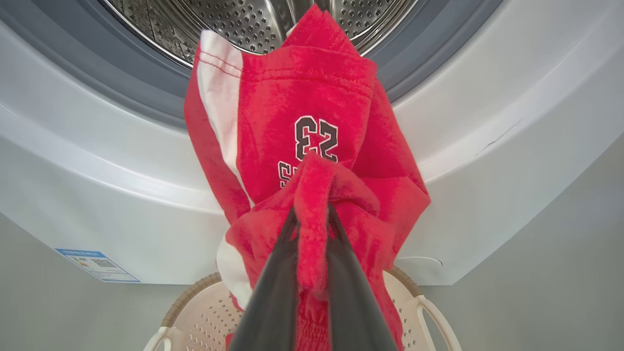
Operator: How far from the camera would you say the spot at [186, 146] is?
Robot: The spot at [186, 146] sits about 263mm away.
